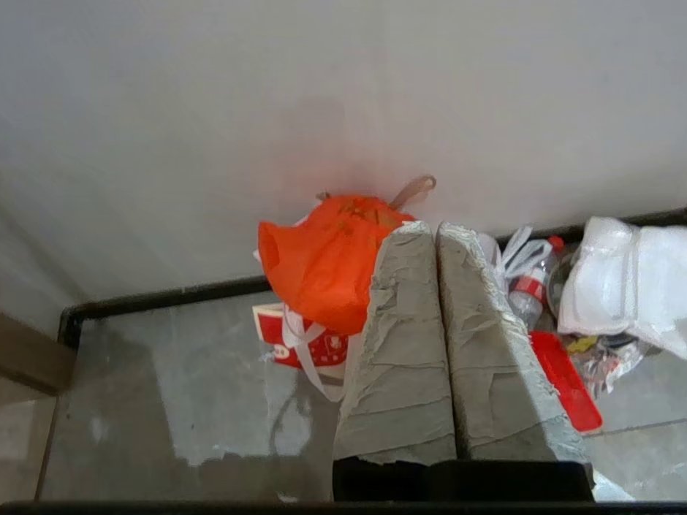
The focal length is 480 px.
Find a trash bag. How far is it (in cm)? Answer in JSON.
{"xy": [317, 253], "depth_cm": 59.9}
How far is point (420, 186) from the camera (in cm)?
68.3
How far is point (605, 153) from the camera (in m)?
0.727
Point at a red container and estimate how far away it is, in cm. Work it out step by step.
Position in the image: (557, 366)
Edge pixels: (539, 331), (592, 429)
Span in pixels = √((592 − 539)² + (429 − 331)²) = 111 px
Actual span ≈ 16.9 cm
Depth = focal length × actual span / span in pixels = 480 × 16.9 / 111 = 73.1 cm
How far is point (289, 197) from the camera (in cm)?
71.2
